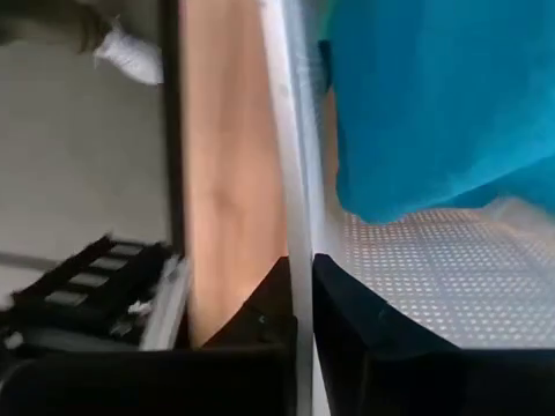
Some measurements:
Prompt: Which object has the greater depth, the point at 311,292 or the point at 533,68? Return JSON.
Response: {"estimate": "point at 533,68"}

Prompt: What's the camera's distance to the point at 245,327? (in inches) Return JSON.
Response: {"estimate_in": 2.6}

Prompt: How far off is the point at 380,318 from whoever took this picture? (in inches) Return JSON.
Response: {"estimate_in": 2.7}

Prompt: the camera and the point at 533,65 more than 5 inches apart? Return JSON.
Response: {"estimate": true}

Prompt: Estimate depth: the point at 396,163. (in inches) Return JSON.
Response: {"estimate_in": 7.8}

Prompt: Tell me how far into the scene the point at 385,93 sits, measured from the camera. (in inches) Return JSON.
Response: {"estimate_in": 7.5}

